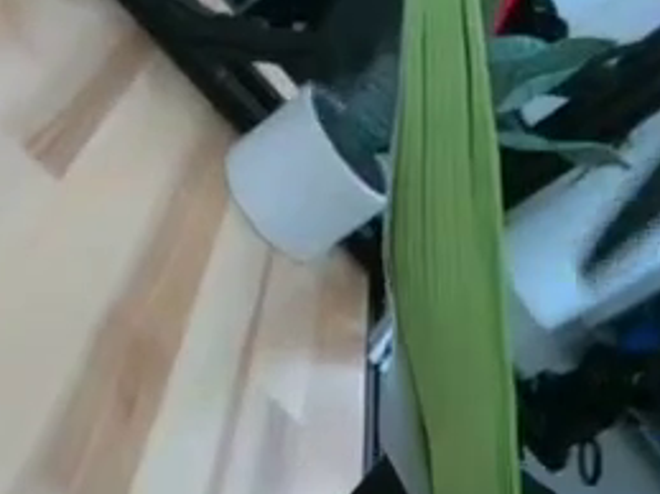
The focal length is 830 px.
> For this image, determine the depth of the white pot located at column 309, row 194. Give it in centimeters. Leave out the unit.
53.4
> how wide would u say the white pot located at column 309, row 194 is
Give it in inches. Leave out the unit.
3.0
